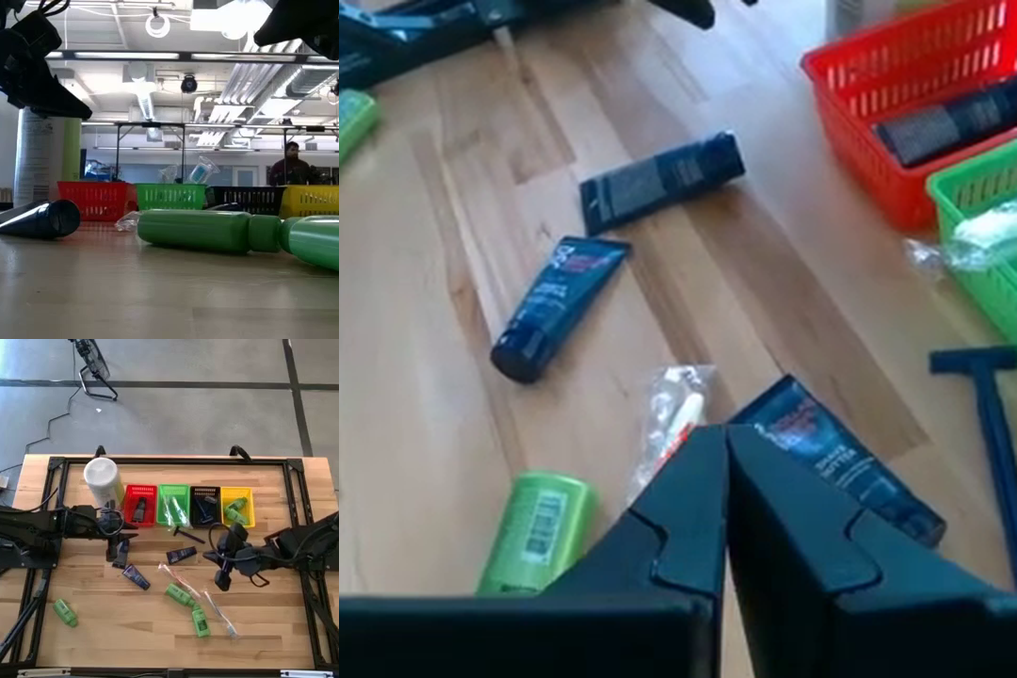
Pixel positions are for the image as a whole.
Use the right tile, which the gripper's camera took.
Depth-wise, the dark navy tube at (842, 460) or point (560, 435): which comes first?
The dark navy tube at (842, 460), I think.

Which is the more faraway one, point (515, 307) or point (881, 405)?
Point (515, 307) is the more distant one.

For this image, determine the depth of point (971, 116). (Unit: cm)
Close to 37.8 cm.

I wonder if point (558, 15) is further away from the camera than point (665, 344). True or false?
true

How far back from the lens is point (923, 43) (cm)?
I'd estimate 39.9 cm.

